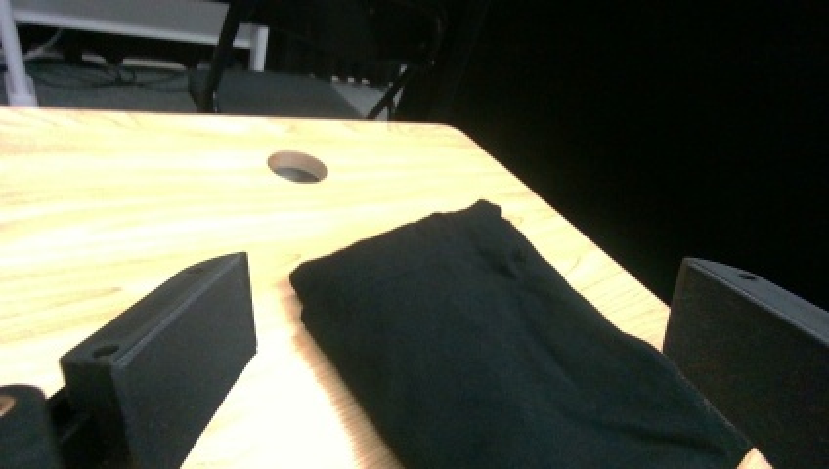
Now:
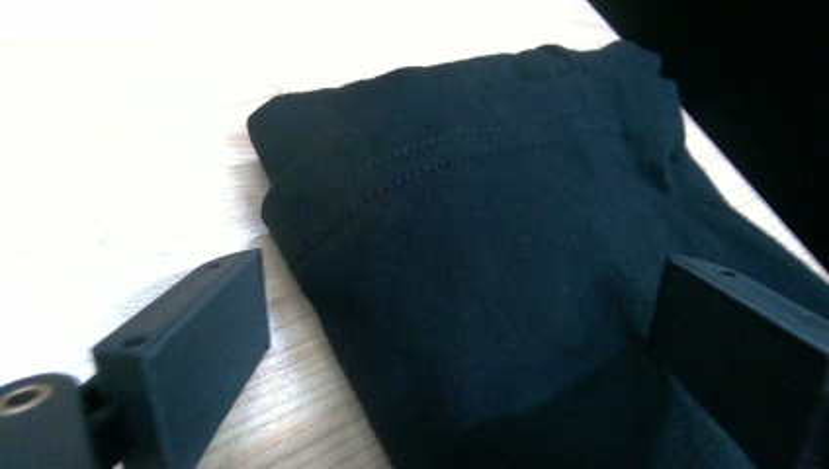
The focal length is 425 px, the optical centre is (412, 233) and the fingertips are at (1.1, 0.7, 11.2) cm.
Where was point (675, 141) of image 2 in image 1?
[513, 251]
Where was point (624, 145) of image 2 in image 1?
[480, 258]
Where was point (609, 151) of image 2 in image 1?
[468, 263]
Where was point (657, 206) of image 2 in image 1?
[503, 286]
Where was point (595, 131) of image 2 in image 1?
[457, 255]
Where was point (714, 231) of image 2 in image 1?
[536, 295]
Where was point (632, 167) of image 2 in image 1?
[488, 268]
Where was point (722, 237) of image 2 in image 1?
[544, 296]
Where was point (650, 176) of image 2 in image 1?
[501, 271]
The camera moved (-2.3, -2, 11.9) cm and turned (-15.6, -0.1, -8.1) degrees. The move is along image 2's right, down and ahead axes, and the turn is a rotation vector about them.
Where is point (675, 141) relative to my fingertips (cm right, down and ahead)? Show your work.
Same point in image 1: (513, 251)
Lens distortion: small
Corrected for the turn = (513, 251) rotated by (15.6, 0.1, 8.1) degrees = (521, 149)
Disparity in x = 521 - 675 = -154 px
Pixels from centre = 521 - 412 = 109 px
Depth = (focal length · move right - pixels from centre · move ahead) / disparity = (425 · (-2.3) - 109 · 11.9) / (-154) = (-977.5 - 1297.1) / (-154) = -2274.6 / (-154) = 14.8 cm
Right of the camera ≈ 9.3 cm
Down from the camera ≈ -3.3 cm
Offset = (right, down, depth) - fingertips = (9.3, -3.3, 14.8) - (1.1, 0.7, 11.2) = (8.2, -4.0, 3.6) cm
If I closed now, would that point be between the fingertips? no
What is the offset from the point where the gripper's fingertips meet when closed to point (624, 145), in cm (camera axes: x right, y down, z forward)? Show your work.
Same point in image 1: (480, 258)
Lens distortion: small
Corrected for the turn = (480, 258) rotated by (15.6, 0.1, 8.1) degrees = (486, 151)
Disparity in x = 486 - 624 = -138 px
Pixels from centre = 486 - 412 = 74 px
Depth = (focal length · move right - pixels from centre · move ahead) / disparity = (425 · (-2.3) - 74 · 11.9) / (-138) = (-977.5 - 880.6) / (-138) = -1858.1 / (-138) = 13.5 cm
Right of the camera = (x - centre x) · depth / focal length = (624 - 412) · 13.5 / 425 = 6.7 cm
Down from the camera = (y - centre y) · depth / focal length = (145 - 233) · 13.5 / 425 = -2.8 cm
Offset = (right, down, depth) - fingertips = (6.7, -2.8, 13.5) - (1.1, 0.7, 11.2) = (5.6, -3.5, 2.3) cm
If I closed now, would that point be between the fingertips? no
